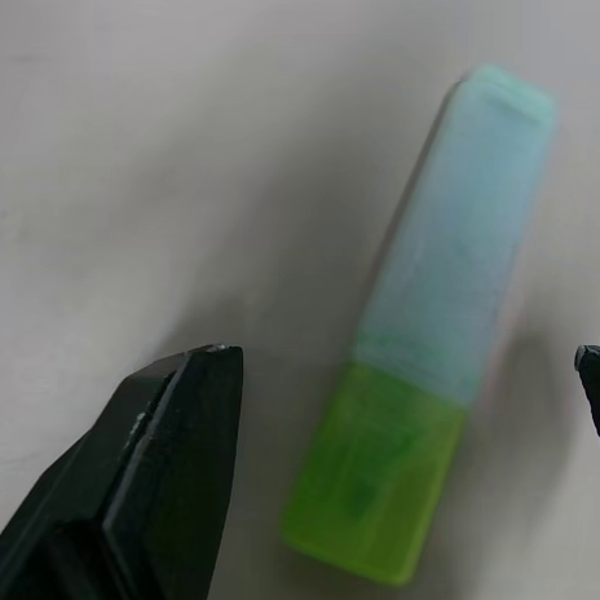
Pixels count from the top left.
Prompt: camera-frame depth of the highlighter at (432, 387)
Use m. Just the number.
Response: 0.096

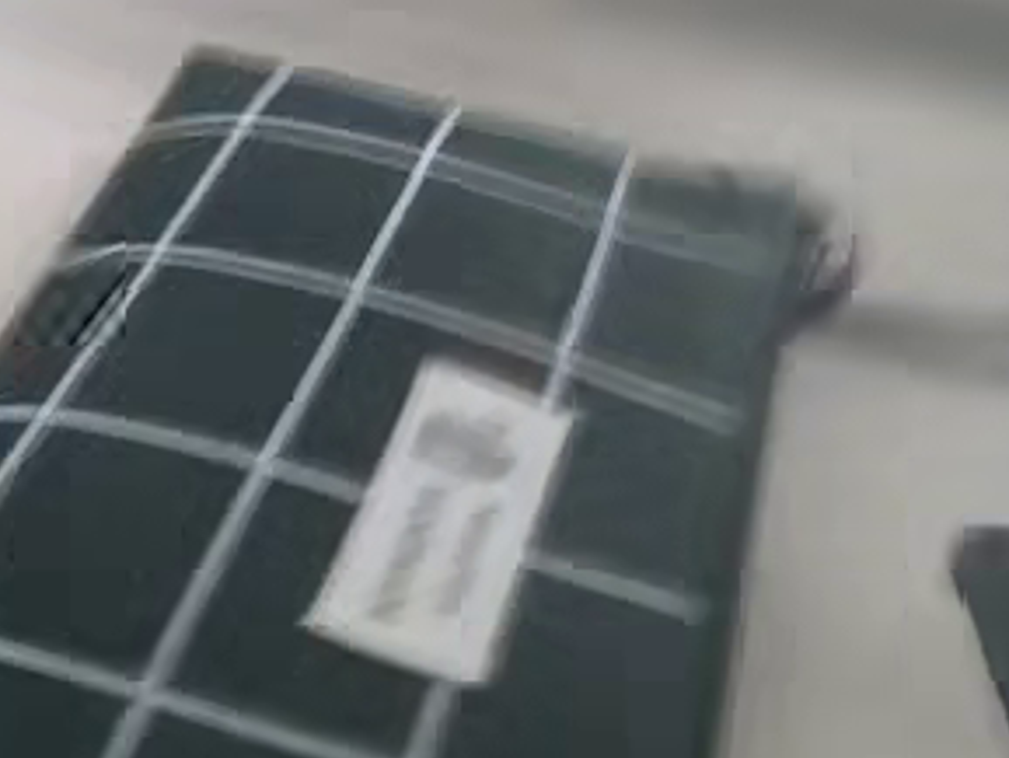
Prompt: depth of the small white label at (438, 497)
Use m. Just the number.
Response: 0.198

